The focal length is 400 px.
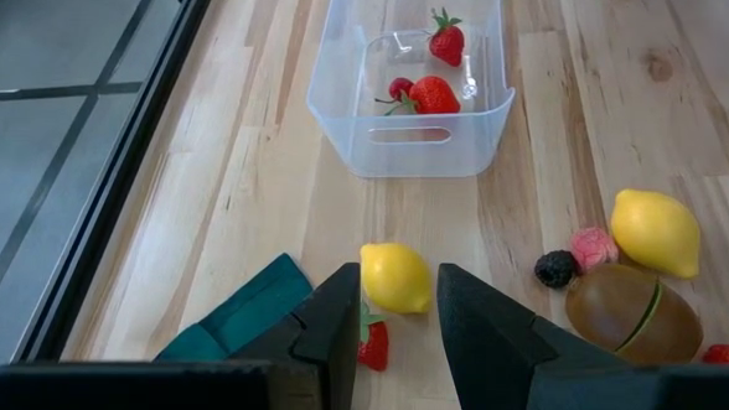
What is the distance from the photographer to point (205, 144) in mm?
392

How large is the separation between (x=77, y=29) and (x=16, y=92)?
0.486m

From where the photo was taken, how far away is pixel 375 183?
335 millimetres

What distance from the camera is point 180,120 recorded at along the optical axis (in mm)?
416

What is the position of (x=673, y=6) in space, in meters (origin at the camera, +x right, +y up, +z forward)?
(0.284, 0.182, 0.365)

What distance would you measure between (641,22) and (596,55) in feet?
0.188

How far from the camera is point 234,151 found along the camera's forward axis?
1.249 feet

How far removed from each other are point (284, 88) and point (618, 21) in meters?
0.323

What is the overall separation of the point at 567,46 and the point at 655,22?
80 millimetres

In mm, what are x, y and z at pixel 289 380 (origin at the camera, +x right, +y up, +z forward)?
(-7, -17, 38)

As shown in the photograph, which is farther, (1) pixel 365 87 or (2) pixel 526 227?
(1) pixel 365 87

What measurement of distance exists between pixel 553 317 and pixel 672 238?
0.085 metres

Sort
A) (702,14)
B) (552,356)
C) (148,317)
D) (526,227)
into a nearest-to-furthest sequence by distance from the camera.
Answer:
(552,356), (526,227), (148,317), (702,14)

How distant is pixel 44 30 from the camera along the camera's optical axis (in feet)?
7.655

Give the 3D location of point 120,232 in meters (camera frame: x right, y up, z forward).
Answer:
(-0.218, -0.025, 0.359)

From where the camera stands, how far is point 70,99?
1.967 metres

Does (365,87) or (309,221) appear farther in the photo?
(365,87)

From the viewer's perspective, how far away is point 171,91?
0.442 metres

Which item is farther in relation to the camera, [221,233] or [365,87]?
[365,87]

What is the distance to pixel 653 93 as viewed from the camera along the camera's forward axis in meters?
0.324

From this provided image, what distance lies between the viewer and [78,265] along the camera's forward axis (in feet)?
1.107

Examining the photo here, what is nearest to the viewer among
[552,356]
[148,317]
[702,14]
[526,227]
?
[552,356]

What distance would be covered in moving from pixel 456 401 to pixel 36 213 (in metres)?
1.975
